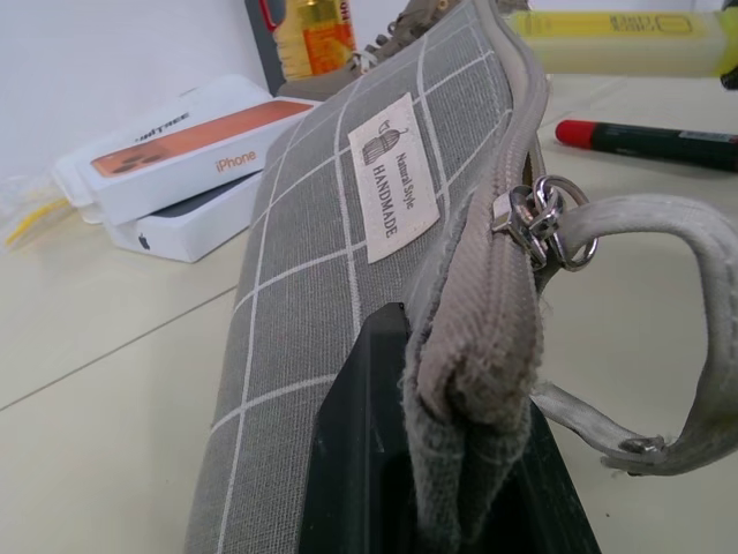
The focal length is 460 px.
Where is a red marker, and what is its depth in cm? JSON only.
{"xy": [652, 139], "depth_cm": 28.2}
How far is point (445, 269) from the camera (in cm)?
6.7
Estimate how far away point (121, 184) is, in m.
0.286
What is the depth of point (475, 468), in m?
0.058
